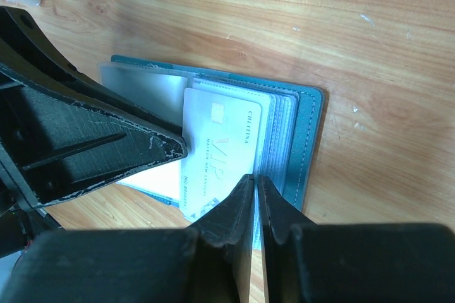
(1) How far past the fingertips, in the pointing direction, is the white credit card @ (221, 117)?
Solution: To be level with the white credit card @ (221, 117), the gripper must still advance 3.0 cm.
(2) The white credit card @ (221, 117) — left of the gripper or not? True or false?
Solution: True
